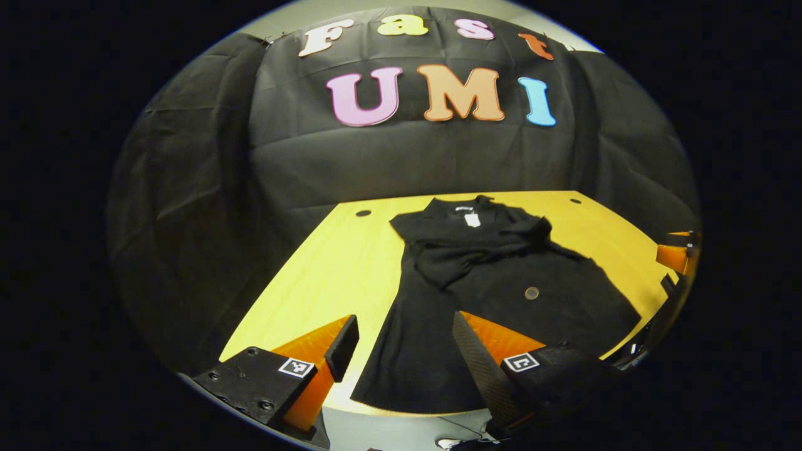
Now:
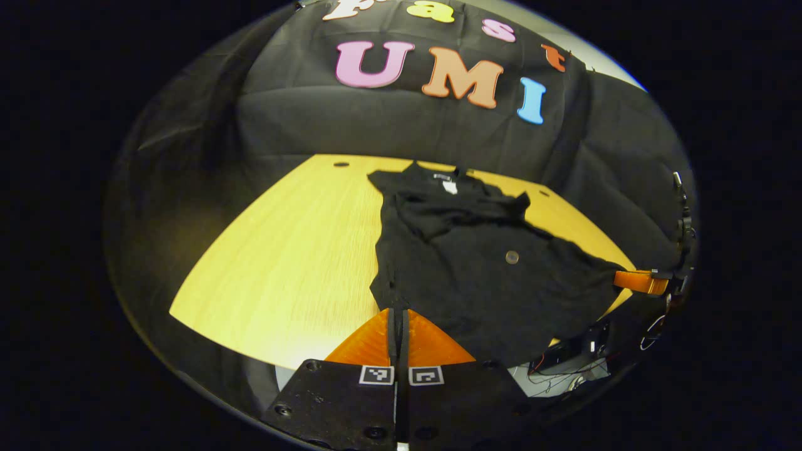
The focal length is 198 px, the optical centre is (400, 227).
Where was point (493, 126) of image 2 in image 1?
[508, 140]
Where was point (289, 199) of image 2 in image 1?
[316, 258]
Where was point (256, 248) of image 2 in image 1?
[288, 312]
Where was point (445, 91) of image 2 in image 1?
[448, 113]
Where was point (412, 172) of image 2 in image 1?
[433, 210]
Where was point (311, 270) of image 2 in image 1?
hidden
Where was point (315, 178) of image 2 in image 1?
[339, 231]
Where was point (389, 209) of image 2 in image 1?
[408, 260]
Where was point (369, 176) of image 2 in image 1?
[391, 223]
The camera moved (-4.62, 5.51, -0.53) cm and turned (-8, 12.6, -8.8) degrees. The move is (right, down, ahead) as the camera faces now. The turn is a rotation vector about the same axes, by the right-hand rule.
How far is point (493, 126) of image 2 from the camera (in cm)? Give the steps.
In image 1: (508, 140)
Lens distortion: too large to triangulate
Depth by eye: about 66.6 cm
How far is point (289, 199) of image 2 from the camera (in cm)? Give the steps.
In image 1: (316, 258)
Lens distortion: too large to triangulate
Depth by eye: about 36.8 cm
